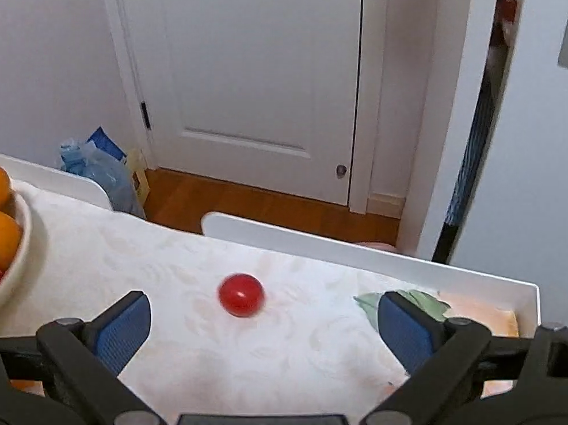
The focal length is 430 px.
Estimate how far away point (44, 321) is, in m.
0.307
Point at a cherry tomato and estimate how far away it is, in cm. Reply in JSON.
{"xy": [241, 293], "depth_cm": 30.0}
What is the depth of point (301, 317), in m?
0.305
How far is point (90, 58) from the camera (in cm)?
126.1
